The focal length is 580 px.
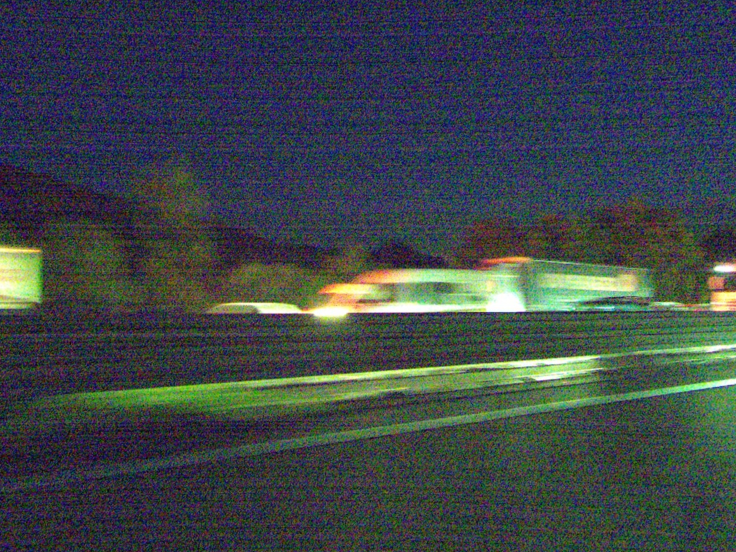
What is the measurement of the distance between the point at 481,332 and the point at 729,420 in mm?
3327

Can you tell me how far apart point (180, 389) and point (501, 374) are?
6032mm

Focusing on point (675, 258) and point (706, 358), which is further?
point (675, 258)

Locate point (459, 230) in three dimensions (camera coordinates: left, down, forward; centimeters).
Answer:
(-752, -370, 5004)

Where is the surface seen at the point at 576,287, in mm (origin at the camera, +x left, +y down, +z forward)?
(-12816, 726, 37796)

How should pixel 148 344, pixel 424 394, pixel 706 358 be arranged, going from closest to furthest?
1. pixel 148 344
2. pixel 424 394
3. pixel 706 358

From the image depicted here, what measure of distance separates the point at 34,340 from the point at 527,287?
1257 inches

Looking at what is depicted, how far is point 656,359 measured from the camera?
42.5 feet

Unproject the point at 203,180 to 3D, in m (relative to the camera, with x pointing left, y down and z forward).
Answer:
(10.64, -5.90, 36.52)

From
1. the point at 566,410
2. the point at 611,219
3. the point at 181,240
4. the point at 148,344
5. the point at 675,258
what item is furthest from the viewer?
the point at 675,258

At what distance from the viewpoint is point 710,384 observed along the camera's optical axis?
10.4 metres

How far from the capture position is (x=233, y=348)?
6.73 m

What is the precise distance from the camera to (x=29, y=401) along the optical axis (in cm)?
533

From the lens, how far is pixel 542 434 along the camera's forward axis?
626 centimetres

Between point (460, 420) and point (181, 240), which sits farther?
point (181, 240)

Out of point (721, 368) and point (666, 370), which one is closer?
point (666, 370)

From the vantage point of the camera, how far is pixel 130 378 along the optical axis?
19.5 ft

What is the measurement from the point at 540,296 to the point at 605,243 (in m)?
23.8

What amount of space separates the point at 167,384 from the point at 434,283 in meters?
15.1

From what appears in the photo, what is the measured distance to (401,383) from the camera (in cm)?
938

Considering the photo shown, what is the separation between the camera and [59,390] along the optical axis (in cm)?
543

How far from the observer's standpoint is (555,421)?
23.1ft

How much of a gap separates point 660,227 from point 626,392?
175 ft
